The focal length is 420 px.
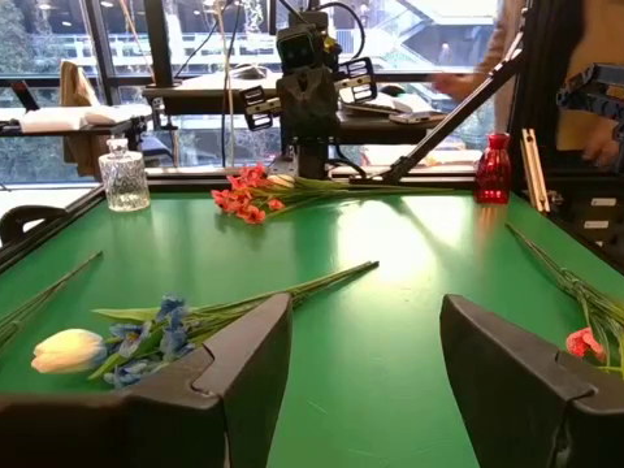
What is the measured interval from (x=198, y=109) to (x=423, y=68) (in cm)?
285.5

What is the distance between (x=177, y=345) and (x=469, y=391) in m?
0.292

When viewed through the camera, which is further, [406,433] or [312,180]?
[312,180]

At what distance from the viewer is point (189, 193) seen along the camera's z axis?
0.764 m

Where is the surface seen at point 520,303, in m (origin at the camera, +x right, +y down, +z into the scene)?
(0.213, 0.071, 0.418)

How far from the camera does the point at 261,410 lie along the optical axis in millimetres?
82

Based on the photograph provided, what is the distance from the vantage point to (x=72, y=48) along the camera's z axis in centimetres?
336.4

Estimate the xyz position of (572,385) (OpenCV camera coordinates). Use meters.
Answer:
(0.040, 0.024, 0.063)

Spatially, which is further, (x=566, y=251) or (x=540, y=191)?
(x=540, y=191)

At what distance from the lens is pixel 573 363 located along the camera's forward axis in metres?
0.063

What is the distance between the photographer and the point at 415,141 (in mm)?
1059

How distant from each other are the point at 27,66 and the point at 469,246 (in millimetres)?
3938

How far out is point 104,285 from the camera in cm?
46.9

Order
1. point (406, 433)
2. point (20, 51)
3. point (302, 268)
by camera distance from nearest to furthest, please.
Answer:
point (406, 433), point (302, 268), point (20, 51)

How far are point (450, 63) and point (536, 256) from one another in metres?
3.380

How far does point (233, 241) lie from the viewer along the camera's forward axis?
0.573 metres

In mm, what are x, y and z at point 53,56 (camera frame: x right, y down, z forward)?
(-2012, -1387, 3365)

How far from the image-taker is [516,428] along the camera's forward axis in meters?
0.078

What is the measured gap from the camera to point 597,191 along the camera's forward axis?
2.501ft

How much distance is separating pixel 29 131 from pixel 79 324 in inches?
75.51

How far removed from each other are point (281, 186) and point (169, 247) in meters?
0.210

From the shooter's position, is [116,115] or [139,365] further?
[116,115]

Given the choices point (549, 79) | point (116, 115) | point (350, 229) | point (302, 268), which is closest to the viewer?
point (302, 268)
